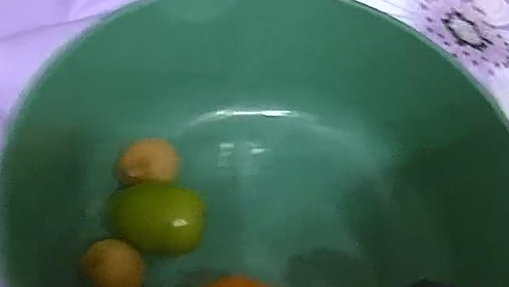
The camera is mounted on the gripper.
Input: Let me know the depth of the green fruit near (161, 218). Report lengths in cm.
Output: around 20.2 centimetres
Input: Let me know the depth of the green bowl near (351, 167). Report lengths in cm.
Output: around 26.1 centimetres
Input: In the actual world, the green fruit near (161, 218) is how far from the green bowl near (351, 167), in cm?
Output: around 10.7 centimetres
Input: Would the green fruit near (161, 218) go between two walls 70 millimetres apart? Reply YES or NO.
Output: YES
